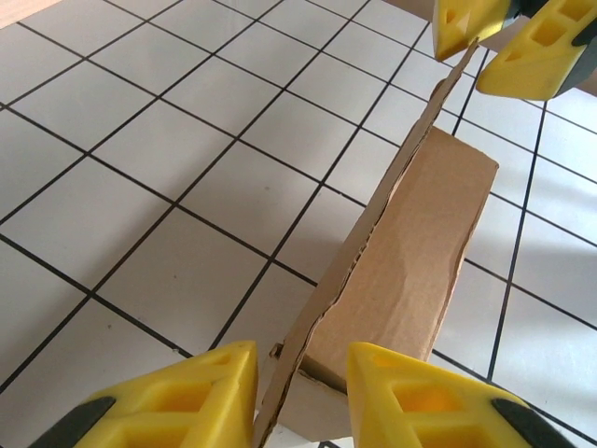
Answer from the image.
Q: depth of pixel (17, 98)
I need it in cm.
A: approximately 36.2 cm
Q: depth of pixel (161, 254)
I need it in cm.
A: approximately 30.3 cm
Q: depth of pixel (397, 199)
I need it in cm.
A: approximately 17.0 cm
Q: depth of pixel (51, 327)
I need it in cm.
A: approximately 26.0 cm
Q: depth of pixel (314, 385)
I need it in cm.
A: approximately 13.4 cm
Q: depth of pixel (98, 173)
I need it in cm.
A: approximately 33.3 cm
